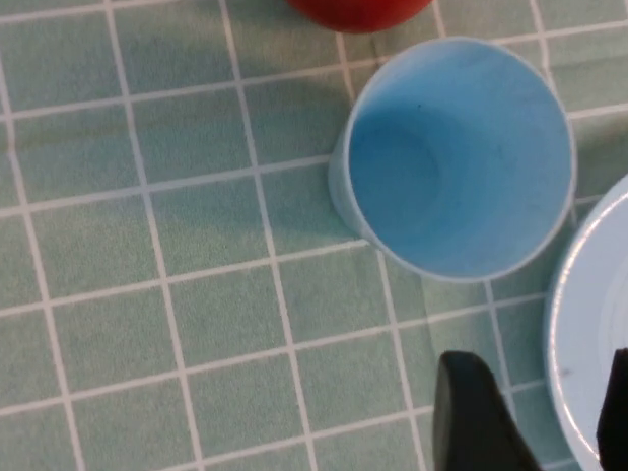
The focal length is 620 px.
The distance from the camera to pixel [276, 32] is 284 millimeters.
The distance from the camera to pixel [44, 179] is 268 millimeters.
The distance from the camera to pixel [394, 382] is 284 millimeters.
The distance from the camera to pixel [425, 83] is 256 millimeters.
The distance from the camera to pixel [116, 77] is 274 millimeters.
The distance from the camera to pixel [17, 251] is 265 millimeters.
